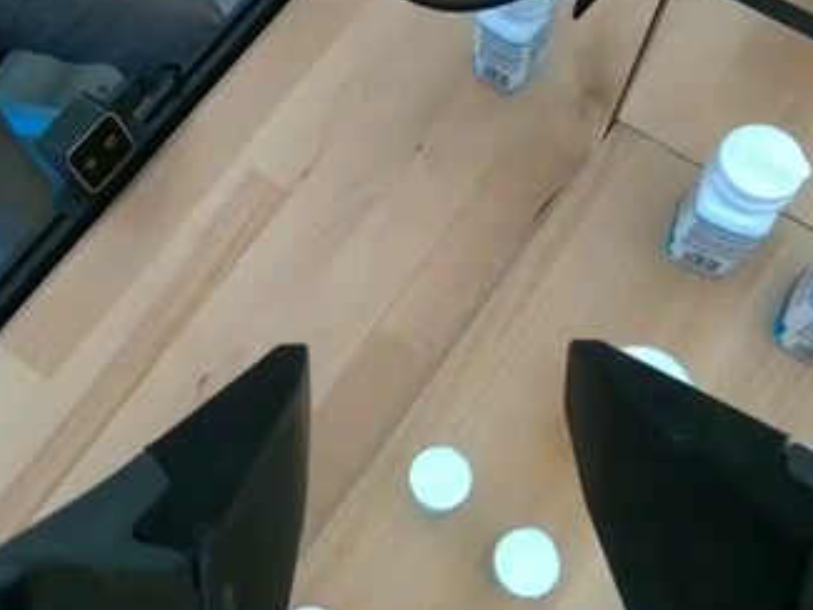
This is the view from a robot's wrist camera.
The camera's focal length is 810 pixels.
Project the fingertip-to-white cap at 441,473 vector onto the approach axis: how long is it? 0.194 m
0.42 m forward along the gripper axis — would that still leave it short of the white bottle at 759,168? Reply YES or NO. NO
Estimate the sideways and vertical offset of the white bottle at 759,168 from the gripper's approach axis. right by 0.165 m, then down by 0.037 m
